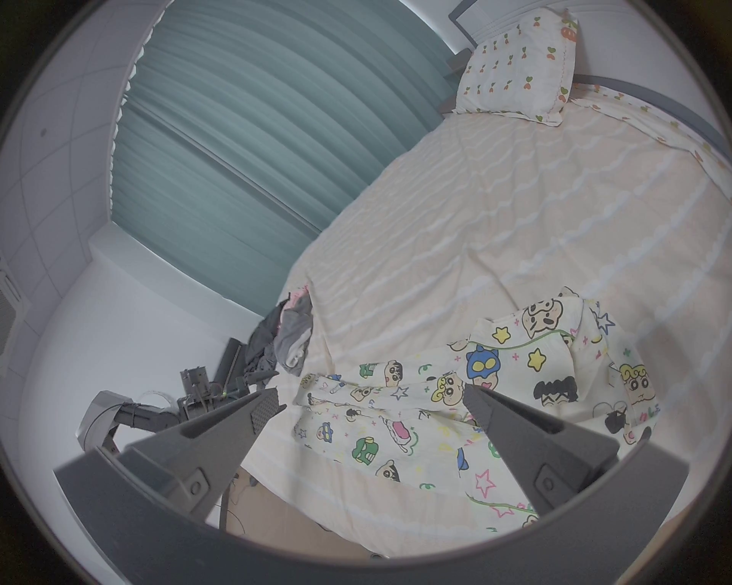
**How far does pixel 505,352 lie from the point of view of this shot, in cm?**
~19.2cm

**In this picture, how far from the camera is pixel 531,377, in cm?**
~15.2cm

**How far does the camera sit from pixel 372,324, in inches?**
~16.8in

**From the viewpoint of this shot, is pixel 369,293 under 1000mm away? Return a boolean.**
true

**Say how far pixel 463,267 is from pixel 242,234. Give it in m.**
~2.008m

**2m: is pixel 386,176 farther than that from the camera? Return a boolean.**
false

